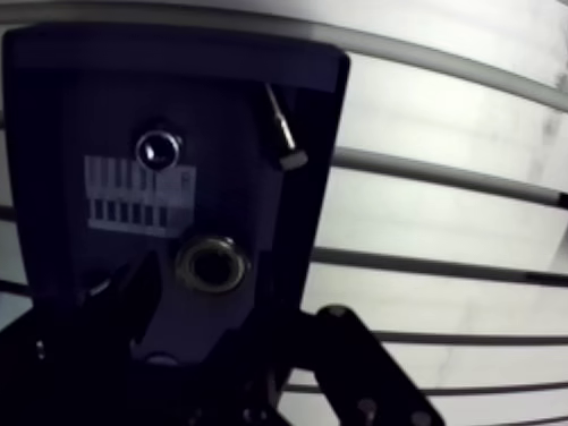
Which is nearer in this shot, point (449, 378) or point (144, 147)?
point (144, 147)

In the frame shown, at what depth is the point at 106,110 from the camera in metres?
0.164

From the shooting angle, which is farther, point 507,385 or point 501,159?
point 507,385

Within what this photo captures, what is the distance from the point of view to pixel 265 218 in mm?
189

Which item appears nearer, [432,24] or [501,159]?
[432,24]

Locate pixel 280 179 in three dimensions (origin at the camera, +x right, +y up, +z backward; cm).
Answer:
(-0.1, 1.4, -18.1)

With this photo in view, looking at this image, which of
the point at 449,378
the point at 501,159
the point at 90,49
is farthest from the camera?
the point at 449,378

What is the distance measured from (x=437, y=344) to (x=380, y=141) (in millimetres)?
136

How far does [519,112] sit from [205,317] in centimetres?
18.3

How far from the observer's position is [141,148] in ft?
0.526

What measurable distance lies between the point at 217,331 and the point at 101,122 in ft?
0.391

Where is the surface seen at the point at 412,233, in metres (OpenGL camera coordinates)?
(0.062, -0.010, -0.203)

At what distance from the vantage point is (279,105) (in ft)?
0.516

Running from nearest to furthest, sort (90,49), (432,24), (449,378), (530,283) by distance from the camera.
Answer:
(90,49) < (432,24) < (530,283) < (449,378)

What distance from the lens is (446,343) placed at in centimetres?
24.3

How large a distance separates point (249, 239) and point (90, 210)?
0.246 feet

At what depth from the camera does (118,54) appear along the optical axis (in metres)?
0.132

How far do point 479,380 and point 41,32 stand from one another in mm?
313

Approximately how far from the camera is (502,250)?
210 millimetres

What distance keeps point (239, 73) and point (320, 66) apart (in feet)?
0.087

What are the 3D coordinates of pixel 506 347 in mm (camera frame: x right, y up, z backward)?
(145, -87, -247)

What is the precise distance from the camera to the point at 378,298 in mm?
221

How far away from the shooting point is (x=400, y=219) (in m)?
0.199
